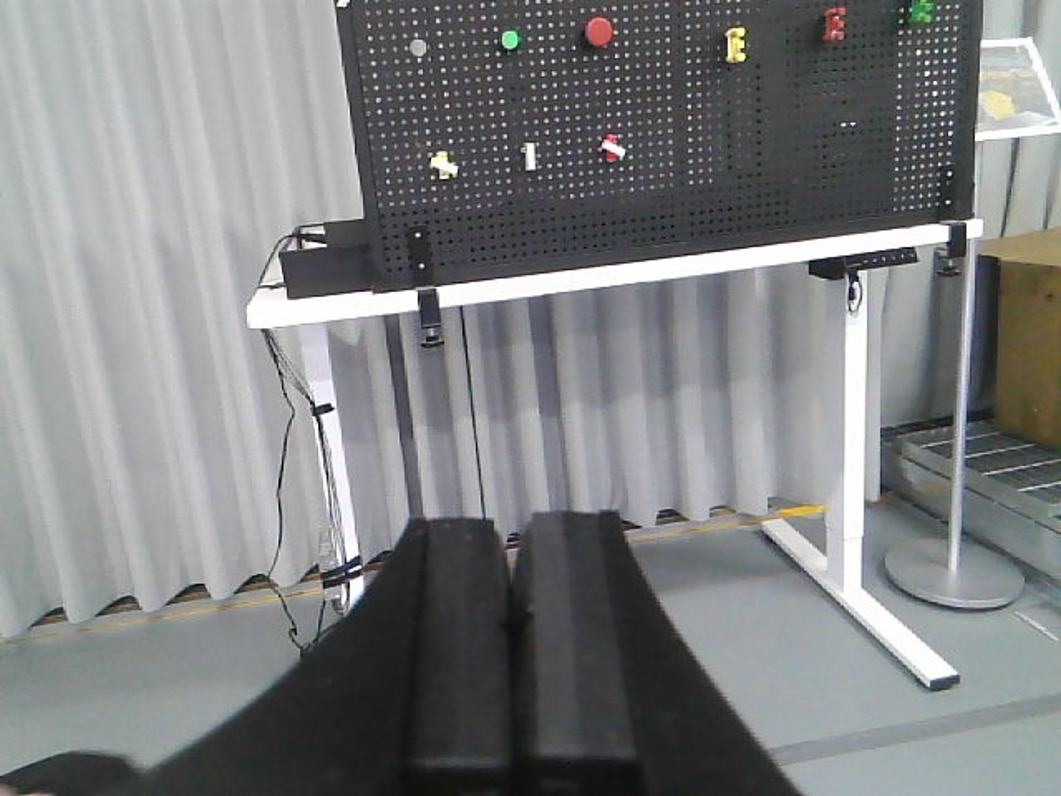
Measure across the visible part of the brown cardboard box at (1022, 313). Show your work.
Actual span ≈ 53.5 cm
Edge pixels: (1022, 236), (1022, 436)
Span in pixels = 436 − 236 = 200 px
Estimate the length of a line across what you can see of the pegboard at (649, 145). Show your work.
Actual span ≈ 96.9 cm
Edge pixels: (357, 145), (972, 145)
Span in pixels = 972 − 357 = 615 px
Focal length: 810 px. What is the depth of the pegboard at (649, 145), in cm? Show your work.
Distance from the camera = focal length × actual span ÷ span in pixels = 810 × 96.9 ÷ 615 = 127.6 cm
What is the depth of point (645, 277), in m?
1.25
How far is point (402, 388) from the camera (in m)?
1.95
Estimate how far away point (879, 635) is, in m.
1.65
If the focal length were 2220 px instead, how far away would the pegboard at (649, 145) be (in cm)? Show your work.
Distance from the camera = focal length × actual span ÷ span in pixels = 2220 × 96.9 ÷ 615 = 349.8 cm
